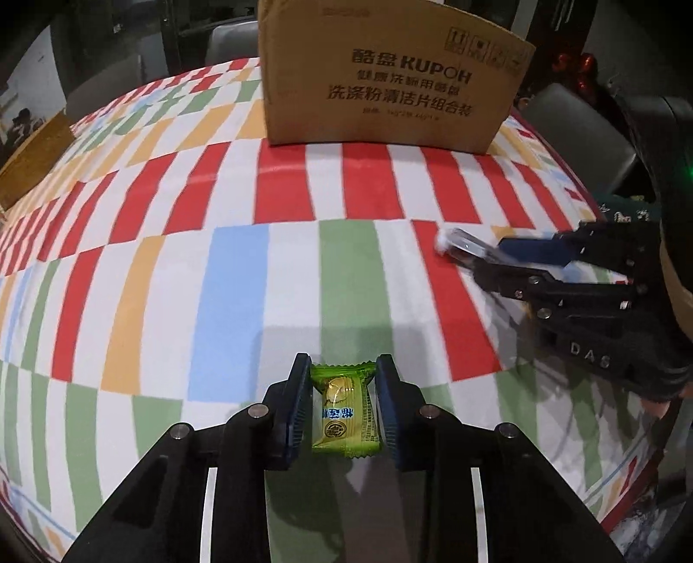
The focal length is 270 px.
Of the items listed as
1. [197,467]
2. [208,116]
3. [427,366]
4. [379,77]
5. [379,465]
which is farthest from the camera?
[208,116]

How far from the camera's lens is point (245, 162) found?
0.195 meters

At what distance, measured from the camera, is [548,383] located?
0.130 m

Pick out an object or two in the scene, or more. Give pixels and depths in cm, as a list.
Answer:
- brown KUPOH cardboard box (390, 82): 16.0 cm
- small green candy packet (345, 412): 10.2 cm
- striped tablecloth (234, 269): 14.8 cm

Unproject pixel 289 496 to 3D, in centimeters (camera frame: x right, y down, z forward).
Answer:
(-2.5, 9.4, 9.6)

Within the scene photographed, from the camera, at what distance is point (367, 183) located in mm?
191

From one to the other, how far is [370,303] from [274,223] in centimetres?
8.1

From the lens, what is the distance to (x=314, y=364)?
12.7cm

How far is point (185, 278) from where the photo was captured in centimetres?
14.2

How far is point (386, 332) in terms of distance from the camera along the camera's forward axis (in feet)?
0.453

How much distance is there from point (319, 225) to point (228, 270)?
64mm

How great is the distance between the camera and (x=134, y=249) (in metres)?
0.149

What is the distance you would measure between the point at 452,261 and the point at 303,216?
0.337ft

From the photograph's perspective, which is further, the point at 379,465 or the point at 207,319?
the point at 207,319

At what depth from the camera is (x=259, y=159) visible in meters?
0.198

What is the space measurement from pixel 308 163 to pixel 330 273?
0.350 feet

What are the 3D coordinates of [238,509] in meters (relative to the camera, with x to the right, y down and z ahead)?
(-0.022, 0.046, 0.040)

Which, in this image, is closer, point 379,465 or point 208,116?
point 379,465
